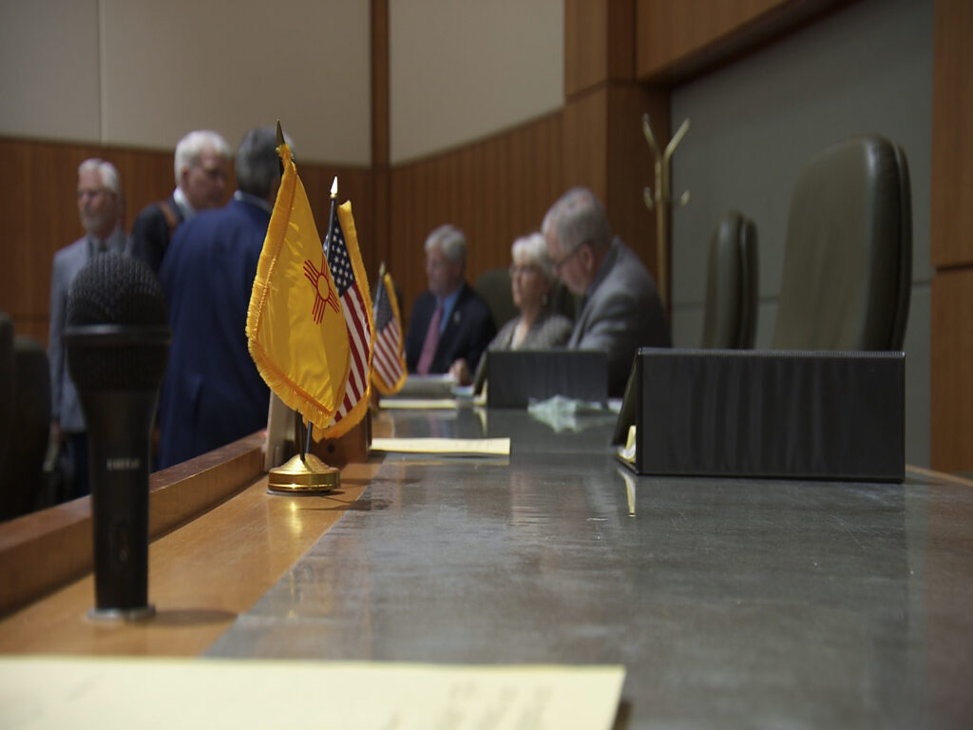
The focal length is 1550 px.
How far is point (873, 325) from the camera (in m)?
1.767
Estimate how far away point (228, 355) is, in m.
2.435
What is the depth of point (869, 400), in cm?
159.4
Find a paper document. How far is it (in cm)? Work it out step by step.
Location: (443, 446)
Edges: (372, 445), (509, 447)
Size in the image = sqrt((509 - 372)^2 + (447 - 445)^2) = 137 px
Actual size ≈ 16.1 cm
Depth = focal length * actual size / size in the image = 1550 * 16.1 / 137 = 182.2 cm
